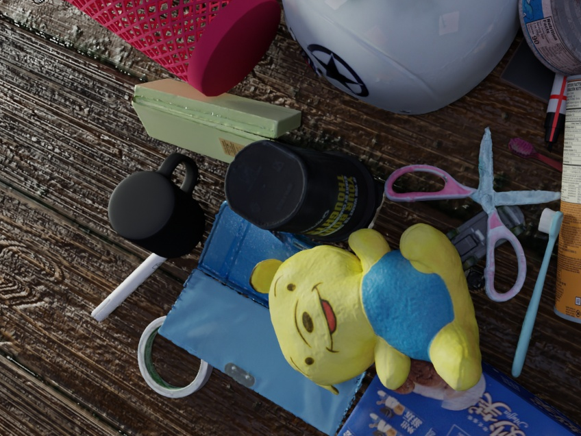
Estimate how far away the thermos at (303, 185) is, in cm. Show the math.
Edge pixels: (225, 175), (379, 205)
Physical size parallel to the image plane ~ 14.7 cm
Size in pixels = sqrt((379 - 225)**2 + (205 - 175)**2) = 157 px
Focal length ~ 630 px
Distance from the camera = focal length * physical size / size in pixels = 630 * 14.7 / 157 = 59.0 cm
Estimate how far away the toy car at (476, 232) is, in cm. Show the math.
Edge pixels: (457, 251), (521, 210)
Physical size parallel to the image plane ~ 7.5 cm
Size in pixels = sqrt((521 - 457)**2 + (251 - 210)**2) = 76 px
Distance from the camera = focal length * physical size / size in pixels = 630 * 7.5 / 76 = 62.2 cm
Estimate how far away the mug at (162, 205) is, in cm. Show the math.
Edge pixels: (172, 153), (172, 258)
Physical size parallel to the image plane ~ 11.9 cm
Size in pixels = 258 - 153 = 105 px
Distance from the camera = focal length * physical size / size in pixels = 630 * 11.9 / 105 = 71.4 cm
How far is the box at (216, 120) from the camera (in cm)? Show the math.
Edge pixels: (134, 86), (297, 128)
Physical size parallel to the image plane ~ 19.0 cm
Size in pixels = sqrt((297 - 134)**2 + (128 - 86)**2) = 168 px
Distance from the camera = focal length * physical size / size in pixels = 630 * 19.0 / 168 = 71.2 cm
